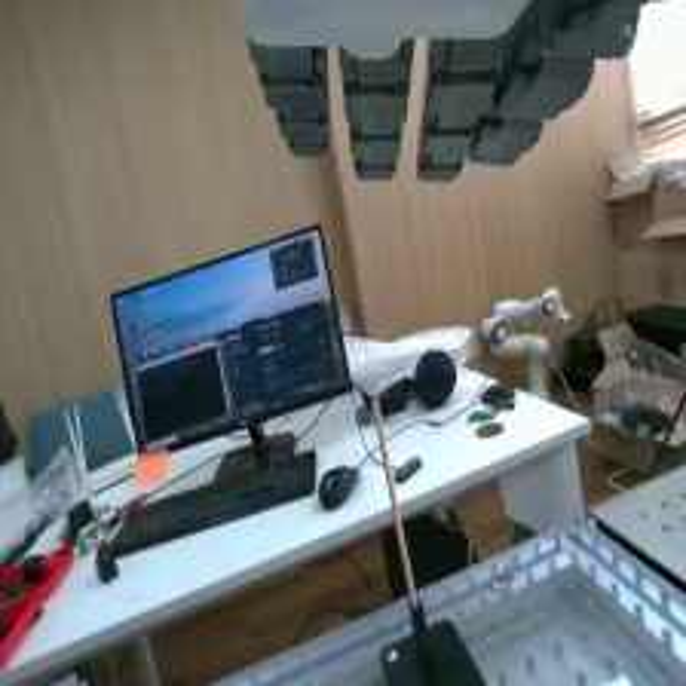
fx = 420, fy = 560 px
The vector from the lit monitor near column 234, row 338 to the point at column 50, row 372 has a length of 2197 mm.
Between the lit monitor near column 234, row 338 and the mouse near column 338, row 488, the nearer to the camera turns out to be the mouse.
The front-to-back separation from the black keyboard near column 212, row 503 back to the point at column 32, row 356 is 1671 mm.
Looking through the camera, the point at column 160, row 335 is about 1052 mm away.
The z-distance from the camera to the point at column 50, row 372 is 2589 mm.
